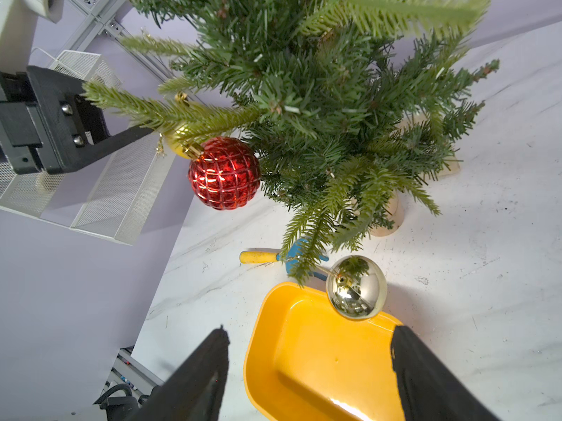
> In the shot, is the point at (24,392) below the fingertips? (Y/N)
Y
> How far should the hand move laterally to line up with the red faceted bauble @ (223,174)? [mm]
Left by 66 mm
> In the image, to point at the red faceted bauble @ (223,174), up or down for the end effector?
Up
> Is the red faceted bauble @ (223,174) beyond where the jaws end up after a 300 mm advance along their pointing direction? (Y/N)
N
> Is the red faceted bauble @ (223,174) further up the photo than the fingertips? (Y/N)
Y
